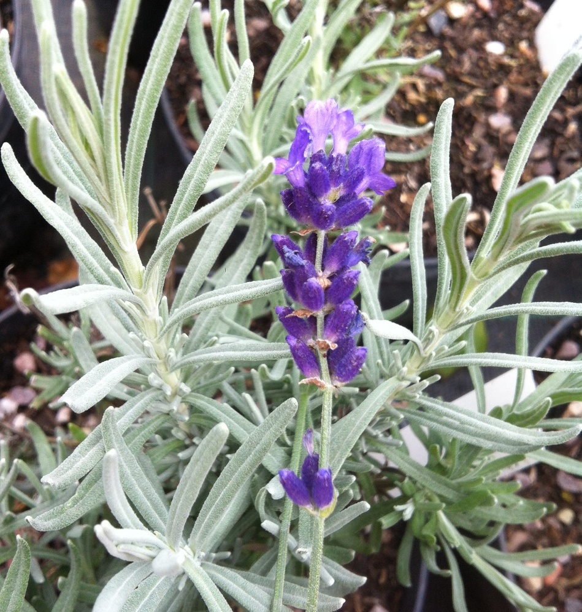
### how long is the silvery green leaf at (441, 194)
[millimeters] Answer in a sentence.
The length of the silvery green leaf at (441, 194) is about 33 mm.

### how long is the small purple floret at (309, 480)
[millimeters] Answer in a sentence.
The length of the small purple floret at (309, 480) is about 11 mm.

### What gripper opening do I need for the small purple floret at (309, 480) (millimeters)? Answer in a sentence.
In reality, the small purple floret at (309, 480) is 7 mm wide.

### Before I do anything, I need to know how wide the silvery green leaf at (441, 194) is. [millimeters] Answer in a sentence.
Side to side, the width of the silvery green leaf at (441, 194) is about 3 mm.

